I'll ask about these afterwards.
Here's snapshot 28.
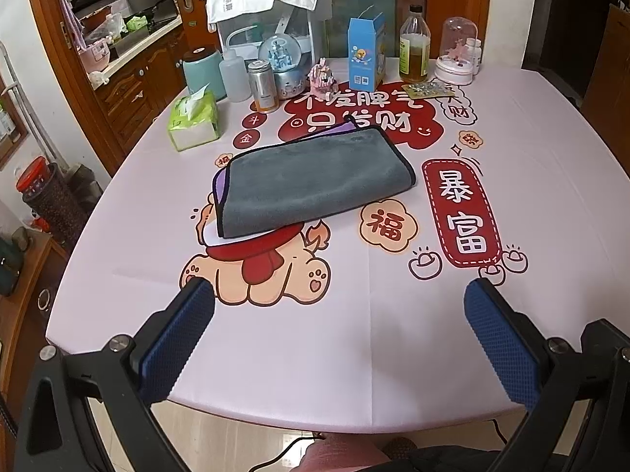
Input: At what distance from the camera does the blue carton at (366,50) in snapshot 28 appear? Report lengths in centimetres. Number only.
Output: 59.8
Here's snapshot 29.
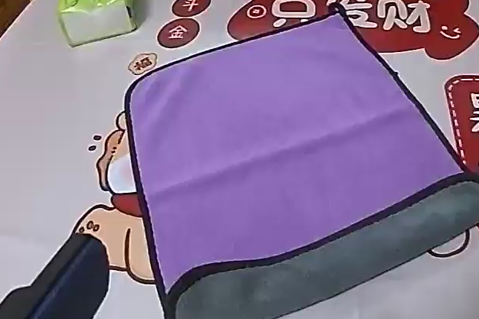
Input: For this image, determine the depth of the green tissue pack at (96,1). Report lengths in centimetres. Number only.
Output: 57.3
